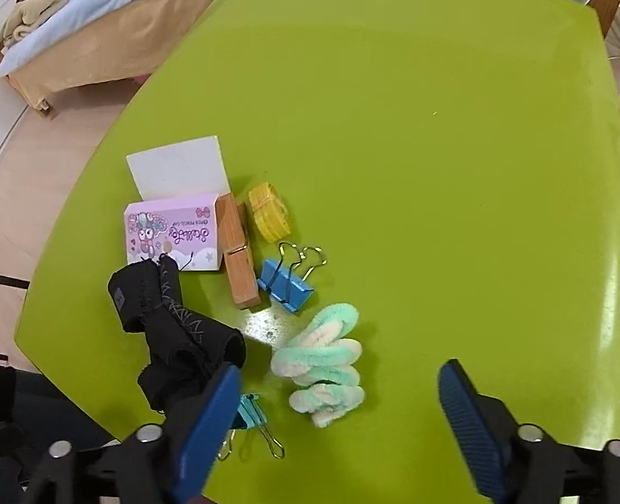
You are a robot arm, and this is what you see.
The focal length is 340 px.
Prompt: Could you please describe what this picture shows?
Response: A gripper's two blue-padded fingers reach over a shiny green table holding a small purple printed box, a wooden clothespin, blue binder clips, a yellow item, a black fabric item and a fuzzy mint-and-white twisted item.

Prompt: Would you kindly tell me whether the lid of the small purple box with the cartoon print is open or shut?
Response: The lid of the small purple box is open.

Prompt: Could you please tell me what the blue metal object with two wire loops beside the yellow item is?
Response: A binder clip

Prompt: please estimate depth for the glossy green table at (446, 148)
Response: 7.0 in

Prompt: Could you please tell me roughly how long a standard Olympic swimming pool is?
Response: A standard Olympic swimming pool is 50 metres long.

